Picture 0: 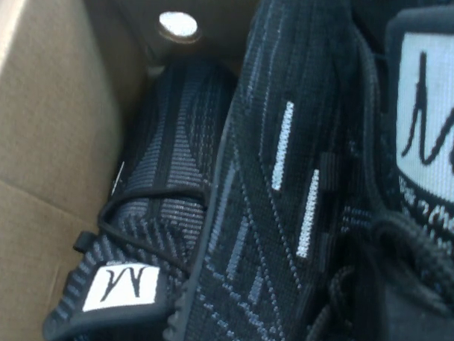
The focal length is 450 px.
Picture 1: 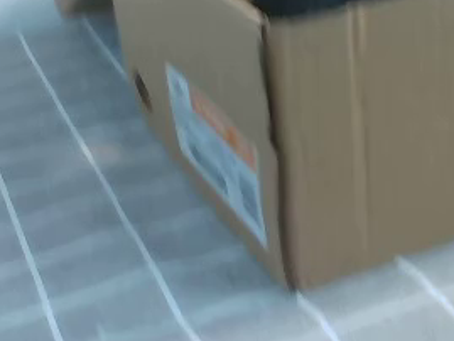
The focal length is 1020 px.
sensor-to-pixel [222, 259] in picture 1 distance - 462 mm.
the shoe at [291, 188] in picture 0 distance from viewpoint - 126 mm.
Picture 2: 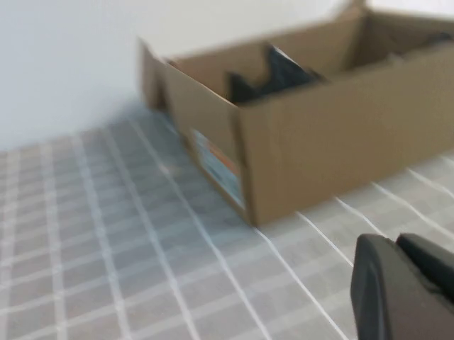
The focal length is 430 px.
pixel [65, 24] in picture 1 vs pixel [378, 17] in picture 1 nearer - Pixel [378, 17] in picture 1.
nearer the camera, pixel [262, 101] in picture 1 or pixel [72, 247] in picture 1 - Pixel [262, 101] in picture 1.
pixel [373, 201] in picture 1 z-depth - 422 mm.
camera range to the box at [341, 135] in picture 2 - 417 mm.
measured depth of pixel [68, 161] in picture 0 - 250 mm.
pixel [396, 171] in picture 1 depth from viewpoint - 419 mm.
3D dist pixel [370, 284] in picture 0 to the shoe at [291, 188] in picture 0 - 43 mm.
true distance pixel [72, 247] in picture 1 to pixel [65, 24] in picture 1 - 308 mm.
